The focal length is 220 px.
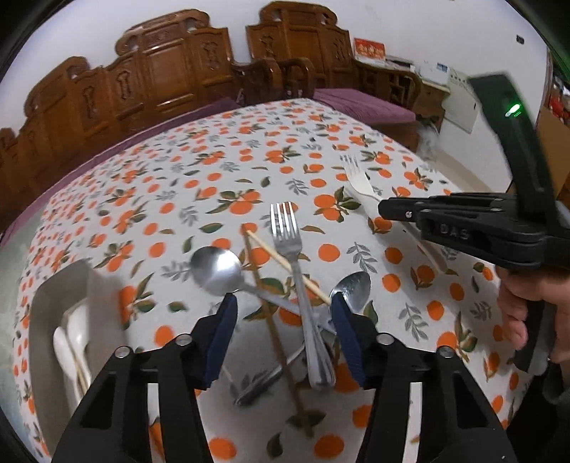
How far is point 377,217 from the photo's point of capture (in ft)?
0.778

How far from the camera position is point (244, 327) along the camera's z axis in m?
0.165

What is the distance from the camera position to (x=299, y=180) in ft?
0.930

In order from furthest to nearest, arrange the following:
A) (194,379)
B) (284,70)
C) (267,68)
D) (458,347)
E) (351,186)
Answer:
(284,70)
(267,68)
(351,186)
(458,347)
(194,379)

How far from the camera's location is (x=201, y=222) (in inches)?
9.45

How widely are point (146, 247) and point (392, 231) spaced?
0.281 metres

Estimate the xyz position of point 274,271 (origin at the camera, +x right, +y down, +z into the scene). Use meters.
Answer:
(-0.009, 0.026, 0.197)

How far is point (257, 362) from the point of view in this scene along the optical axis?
5.78 inches

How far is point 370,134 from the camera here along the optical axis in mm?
392

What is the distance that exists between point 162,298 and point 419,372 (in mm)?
205

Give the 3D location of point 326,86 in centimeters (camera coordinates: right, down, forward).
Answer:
(26.7, -98.5, 111.2)

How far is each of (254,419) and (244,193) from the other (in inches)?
9.56

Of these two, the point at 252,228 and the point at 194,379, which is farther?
the point at 252,228

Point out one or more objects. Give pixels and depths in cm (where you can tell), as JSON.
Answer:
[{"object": "grey utensil tray", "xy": [60, 302]}, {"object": "pale chopstick", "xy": [285, 263], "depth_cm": 20.2}, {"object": "round spoon", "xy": [217, 269], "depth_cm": 18.0}, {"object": "orange-print tablecloth", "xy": [170, 199], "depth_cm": 27.1}]

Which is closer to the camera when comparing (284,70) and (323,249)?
(323,249)

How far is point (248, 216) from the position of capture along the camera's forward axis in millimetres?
243

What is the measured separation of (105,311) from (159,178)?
0.243 meters

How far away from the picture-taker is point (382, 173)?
0.969ft
